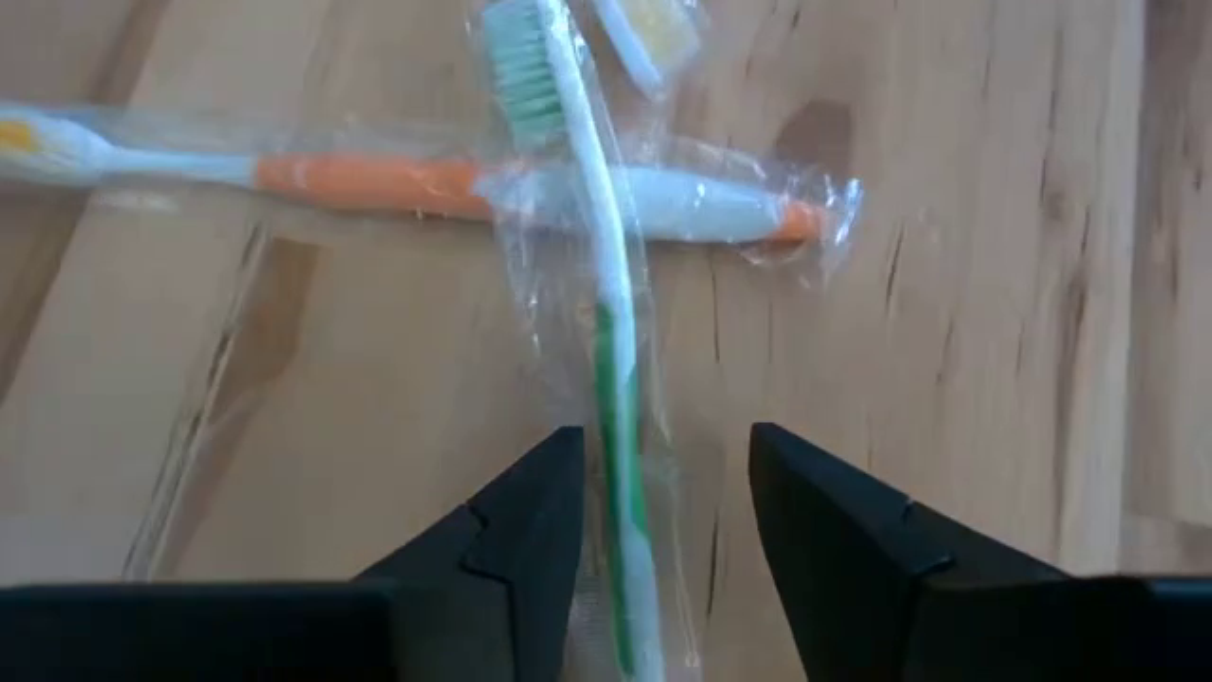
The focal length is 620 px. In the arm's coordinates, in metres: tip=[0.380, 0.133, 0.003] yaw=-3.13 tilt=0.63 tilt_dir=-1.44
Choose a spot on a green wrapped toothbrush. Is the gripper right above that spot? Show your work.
Green wrapped toothbrush: pixel (605, 360)
Where the gripper would land: (678, 448)
Offset right in the image ≈ -0.012 m
Offset up in the image ≈ 0.014 m
Image right, in the arm's axes = (cos(yaw), sin(yaw)) = (cos(-3.13), sin(-3.13)) = (-1.000, -0.012)
Image up, in the arm's axes = (-sin(yaw), cos(yaw)) = (0.012, -1.000)
Move = offset right × image right + offset up × image up = -0.012 × (-1.000, -0.012) + 0.014 × (0.012, -1.000) = (0.012, -0.014) m
New position = tip + move = (0.380, 0.133) + (0.012, -0.014) = (0.392, 0.119) m
Length of the move = √(0.012² + (-0.014)²) = 0.018 m
Lined up (within 0.02 m)? 0.018 < 0.02, so yes
